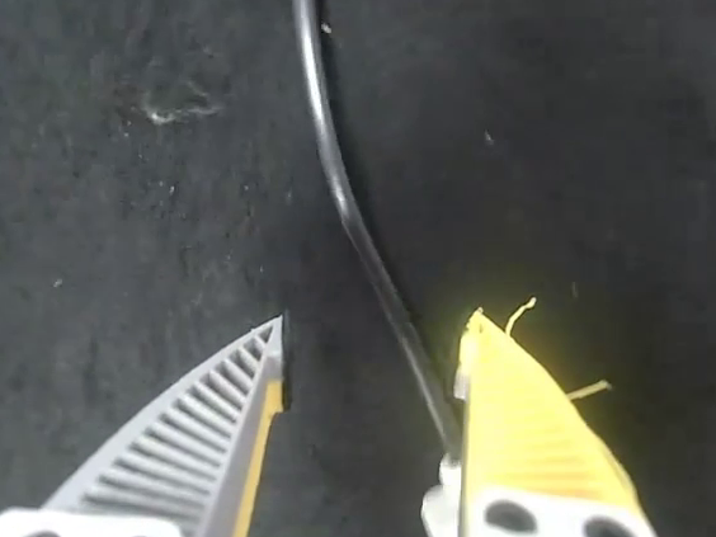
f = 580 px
Question: I need to know: is the spot at [342, 509] over 100 mm from the camera?
Answer: Yep.

Question: If I drew a straight line from the black mat at [108, 211] to the spot at [342, 509], how long would it be (mm)? Roughly is fine.
Answer: 90 mm.

Question: Under 70 mm from the camera, the spot at [626, 429]?
Answer: Nope.

Question: Are the camera and the black mat at [108, 211] less than 200 mm apart?
Answer: Yep.

Question: Roughly how far is the spot at [352, 61] from the spot at [282, 491] in the actual scene (mm)? Roughly is fine.
Answer: 103 mm.

Question: How far from the camera would you say the spot at [282, 491] is (mm)? Roughly is fine.
Answer: 142 mm.

Question: What's the depth of the spot at [580, 55] in this frame (mm)? Roughly is fine.
Answer: 137 mm.

Question: Distance between the spot at [122, 411] and the spot at [636, 119] please
(in mm) Roughly is fine.
Answer: 140 mm.

